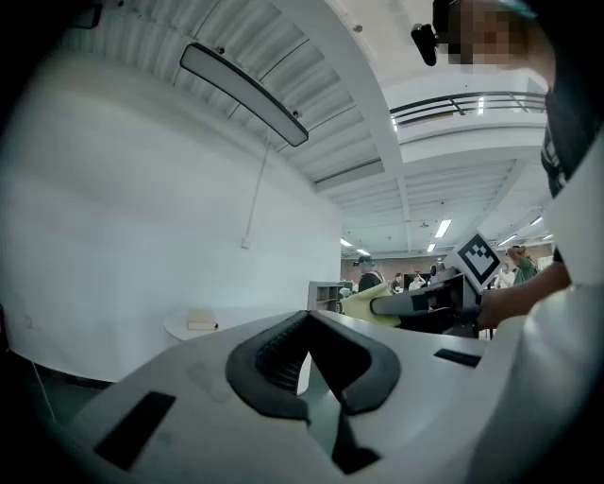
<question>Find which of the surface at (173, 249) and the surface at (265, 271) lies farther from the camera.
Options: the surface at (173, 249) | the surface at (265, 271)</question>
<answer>the surface at (265, 271)</answer>
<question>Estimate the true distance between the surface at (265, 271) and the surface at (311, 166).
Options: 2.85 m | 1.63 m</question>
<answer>1.63 m</answer>
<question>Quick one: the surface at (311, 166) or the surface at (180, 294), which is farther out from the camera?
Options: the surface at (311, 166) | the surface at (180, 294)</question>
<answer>the surface at (311, 166)</answer>
